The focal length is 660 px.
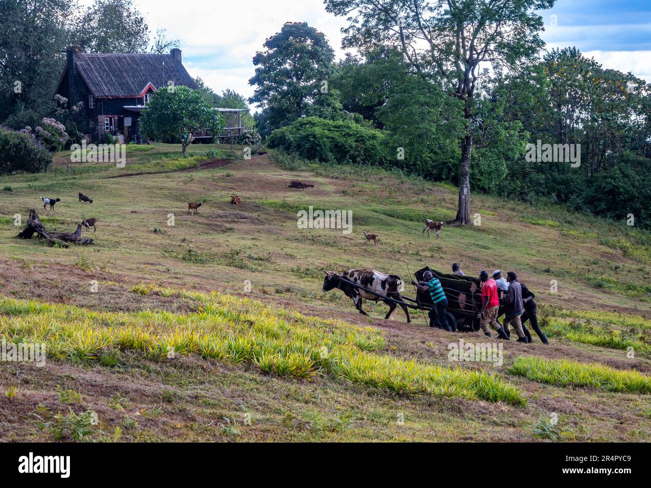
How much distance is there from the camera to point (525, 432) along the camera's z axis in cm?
960

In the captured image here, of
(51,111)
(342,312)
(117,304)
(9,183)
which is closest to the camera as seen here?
(117,304)

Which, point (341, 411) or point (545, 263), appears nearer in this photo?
point (341, 411)

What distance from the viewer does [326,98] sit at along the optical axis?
64.8 metres

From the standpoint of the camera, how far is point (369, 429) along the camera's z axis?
917 centimetres

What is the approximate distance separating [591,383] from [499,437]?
13.8 feet

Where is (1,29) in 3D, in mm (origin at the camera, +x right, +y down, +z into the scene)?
(-30965, -20504, 63151)

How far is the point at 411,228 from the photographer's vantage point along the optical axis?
1450 inches

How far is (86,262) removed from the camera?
67.8 feet

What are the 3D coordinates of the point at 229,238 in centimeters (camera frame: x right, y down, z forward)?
(-437, -24, 3010)

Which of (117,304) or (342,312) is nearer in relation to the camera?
(117,304)

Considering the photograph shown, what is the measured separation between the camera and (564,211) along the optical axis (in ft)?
169

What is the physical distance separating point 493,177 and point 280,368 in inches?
1149

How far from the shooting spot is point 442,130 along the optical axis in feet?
118

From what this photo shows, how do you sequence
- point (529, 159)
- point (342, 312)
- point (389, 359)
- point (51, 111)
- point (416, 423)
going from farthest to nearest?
point (51, 111) → point (529, 159) → point (342, 312) → point (389, 359) → point (416, 423)

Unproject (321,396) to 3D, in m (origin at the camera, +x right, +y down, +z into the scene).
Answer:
(-0.06, 2.42, 10.48)

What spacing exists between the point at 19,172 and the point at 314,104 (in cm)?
2999

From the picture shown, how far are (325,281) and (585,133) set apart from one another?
49.6 m

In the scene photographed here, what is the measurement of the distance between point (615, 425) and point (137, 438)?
7123mm

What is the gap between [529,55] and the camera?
3642cm

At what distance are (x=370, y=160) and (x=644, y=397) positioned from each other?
149 feet

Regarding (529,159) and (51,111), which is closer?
(529,159)
